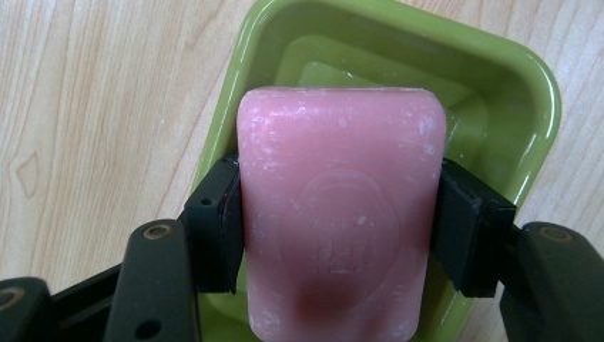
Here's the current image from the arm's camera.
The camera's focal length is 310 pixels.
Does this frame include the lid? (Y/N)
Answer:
N.
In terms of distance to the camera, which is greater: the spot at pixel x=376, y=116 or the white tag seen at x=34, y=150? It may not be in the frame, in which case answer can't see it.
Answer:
can't see it
Compute the norm of the vector from the spot at pixel x=540, y=262 to the spot at pixel x=274, y=110. Measure in centimetres. Just the number.
Answer:
6.2
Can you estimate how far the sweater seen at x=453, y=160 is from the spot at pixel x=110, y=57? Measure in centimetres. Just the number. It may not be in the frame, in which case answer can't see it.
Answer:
can't see it
Locate the green soap dish and estimate the distance from the camera (centimetres). It may not be in the frame, in which case answer can't see it.
Answer:
x=500, y=93, 9.2 centimeters
